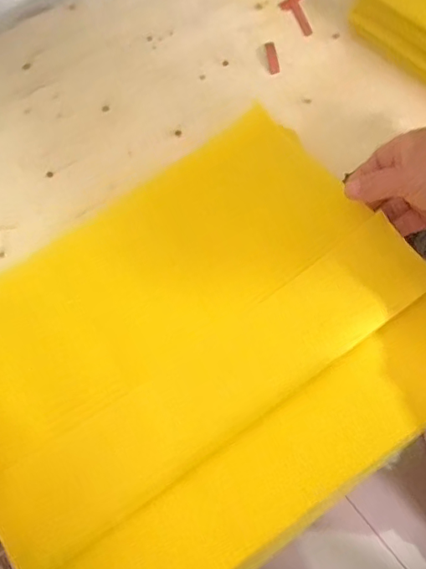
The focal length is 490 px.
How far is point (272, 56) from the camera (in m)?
0.529
